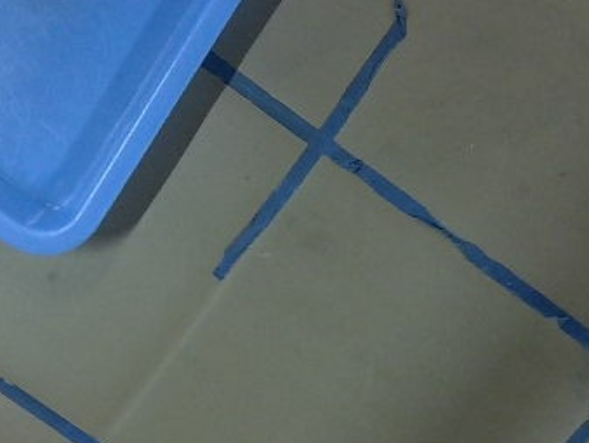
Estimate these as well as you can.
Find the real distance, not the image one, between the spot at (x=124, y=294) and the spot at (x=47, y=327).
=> about 2.1 inches
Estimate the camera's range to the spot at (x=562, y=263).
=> about 18.8 inches
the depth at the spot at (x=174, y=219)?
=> about 18.8 inches
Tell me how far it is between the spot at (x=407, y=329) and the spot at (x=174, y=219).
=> about 6.1 inches
